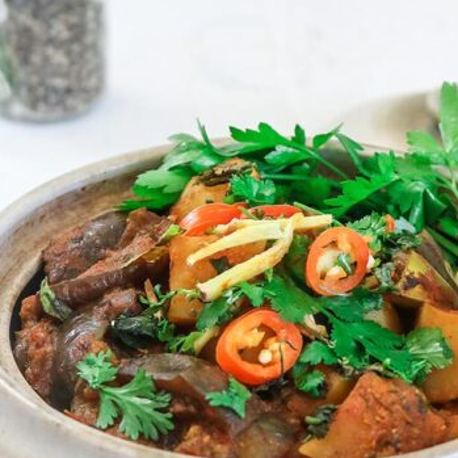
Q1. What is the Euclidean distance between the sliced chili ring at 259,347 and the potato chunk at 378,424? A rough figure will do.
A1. 0.05 m

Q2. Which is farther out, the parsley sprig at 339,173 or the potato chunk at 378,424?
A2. the parsley sprig

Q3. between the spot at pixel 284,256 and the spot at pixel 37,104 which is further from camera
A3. the spot at pixel 37,104

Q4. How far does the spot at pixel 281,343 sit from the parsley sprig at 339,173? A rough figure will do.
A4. 0.11 m

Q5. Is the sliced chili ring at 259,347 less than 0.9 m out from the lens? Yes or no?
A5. yes

